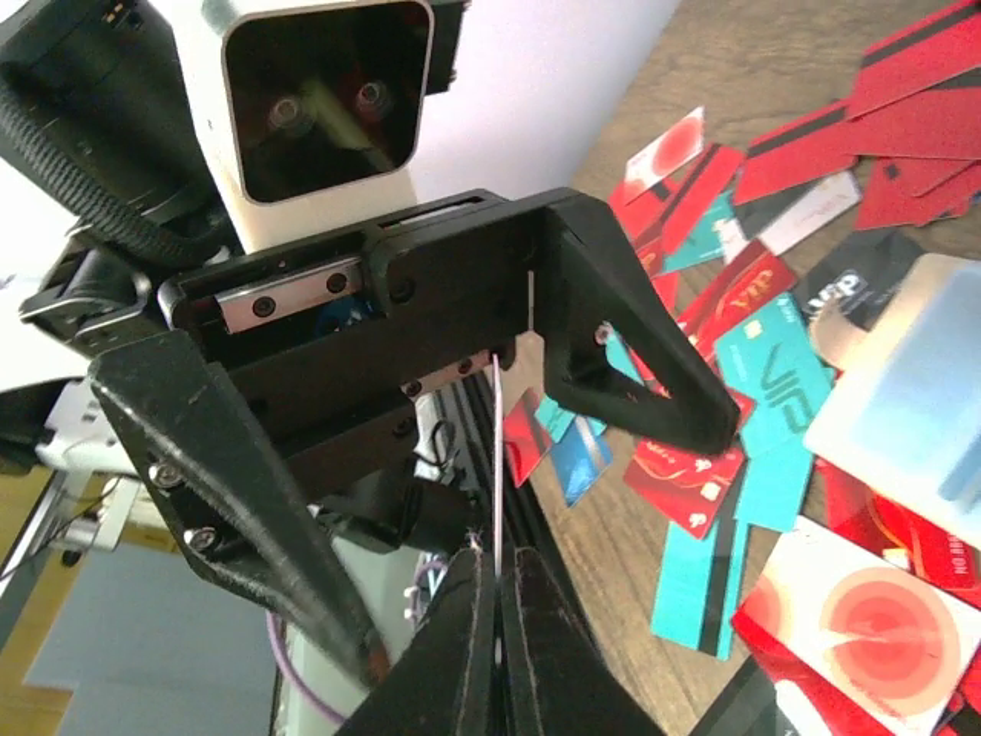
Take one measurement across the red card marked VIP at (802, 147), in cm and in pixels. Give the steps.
True size ≈ 7.0 cm
Edges: (744, 167), (846, 133)
Size in the image = √((846 − 744)² + (167 − 133)²) = 108 px
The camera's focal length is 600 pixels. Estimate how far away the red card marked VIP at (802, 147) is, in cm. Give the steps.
Distance = focal length × true size / size in the image = 600 × 7.0 / 108 = 38.9 cm
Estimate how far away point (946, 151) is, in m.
0.286
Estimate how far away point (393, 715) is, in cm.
5.2
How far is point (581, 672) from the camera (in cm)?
5.7
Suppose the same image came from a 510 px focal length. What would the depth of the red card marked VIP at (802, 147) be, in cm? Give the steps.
Distance = focal length × true size / size in the image = 510 × 7.0 / 108 = 33.1 cm
